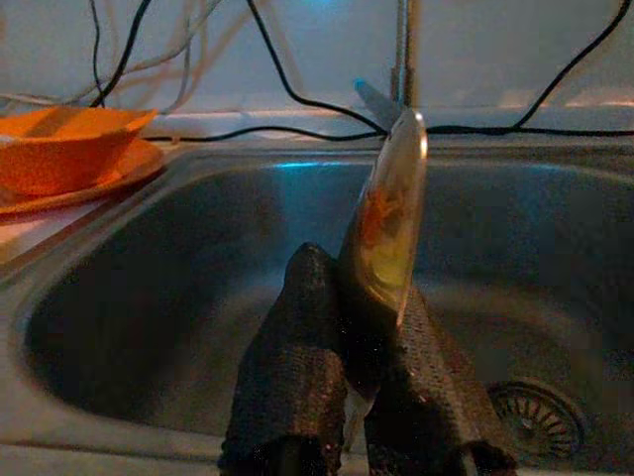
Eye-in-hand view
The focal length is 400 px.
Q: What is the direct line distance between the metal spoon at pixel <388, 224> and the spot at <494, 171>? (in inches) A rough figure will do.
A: Straight line: 15 in.
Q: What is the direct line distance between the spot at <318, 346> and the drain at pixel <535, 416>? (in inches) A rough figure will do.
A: Straight line: 15 in.
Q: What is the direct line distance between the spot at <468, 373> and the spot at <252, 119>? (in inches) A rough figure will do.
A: Straight line: 19 in.
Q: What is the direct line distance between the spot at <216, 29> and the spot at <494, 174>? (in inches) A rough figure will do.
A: Straight line: 14 in.
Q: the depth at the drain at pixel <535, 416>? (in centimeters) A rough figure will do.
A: Approximately 35 cm.
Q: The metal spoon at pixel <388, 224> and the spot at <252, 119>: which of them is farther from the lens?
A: The spot at <252, 119> is further away.
